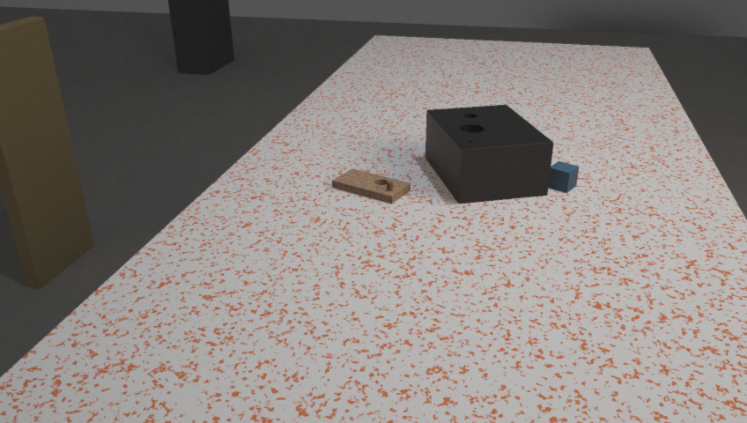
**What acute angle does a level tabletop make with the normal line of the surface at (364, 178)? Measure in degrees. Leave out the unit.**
90

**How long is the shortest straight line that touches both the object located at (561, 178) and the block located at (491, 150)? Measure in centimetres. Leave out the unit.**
0.8

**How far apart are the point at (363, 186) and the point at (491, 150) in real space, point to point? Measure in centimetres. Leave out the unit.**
14.5

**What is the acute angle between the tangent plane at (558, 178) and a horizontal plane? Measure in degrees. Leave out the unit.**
90

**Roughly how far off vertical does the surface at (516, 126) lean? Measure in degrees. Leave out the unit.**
90

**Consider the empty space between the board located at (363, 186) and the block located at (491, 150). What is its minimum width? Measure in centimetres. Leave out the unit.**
4.2

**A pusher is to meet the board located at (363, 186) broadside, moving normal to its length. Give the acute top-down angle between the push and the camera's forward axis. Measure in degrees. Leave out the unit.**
33

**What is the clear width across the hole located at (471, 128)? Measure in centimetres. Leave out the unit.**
2.7

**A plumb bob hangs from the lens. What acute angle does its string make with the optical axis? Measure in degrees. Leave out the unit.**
63

